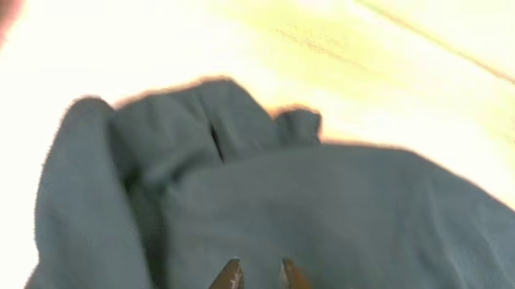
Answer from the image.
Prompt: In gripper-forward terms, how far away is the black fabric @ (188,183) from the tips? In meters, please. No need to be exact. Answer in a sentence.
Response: The axial distance from the jaws to the black fabric @ (188,183) is 0.14 m.

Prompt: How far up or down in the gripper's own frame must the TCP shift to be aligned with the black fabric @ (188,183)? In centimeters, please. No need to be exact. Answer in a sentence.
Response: The gripper's vertical error to the black fabric @ (188,183), expressed in its own frame, is 4 cm down.

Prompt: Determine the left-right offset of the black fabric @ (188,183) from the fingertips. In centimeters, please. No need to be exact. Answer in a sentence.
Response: Compared with the fingertips, the black fabric @ (188,183) sits off to the side by 6 cm left.

